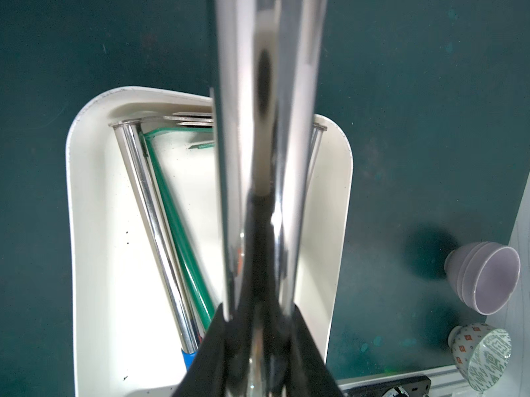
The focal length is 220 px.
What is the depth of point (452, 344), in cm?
42.8
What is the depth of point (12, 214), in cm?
21.8
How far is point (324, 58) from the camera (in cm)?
28.2
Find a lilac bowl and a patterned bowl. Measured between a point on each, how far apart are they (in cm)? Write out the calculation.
Lilac bowl: at (484, 274), depth: about 36.2 cm
Patterned bowl: at (480, 357), depth: about 39.2 cm
Difference across the image: about 14.9 cm
Depth difference = 39.2 - 36.2 = 3.0 cm
Straight-line distance = sqrt(difference across the image^2 + depth difference^2) = sqrt(14.9^2 + 3.0^2) = 15.2 cm
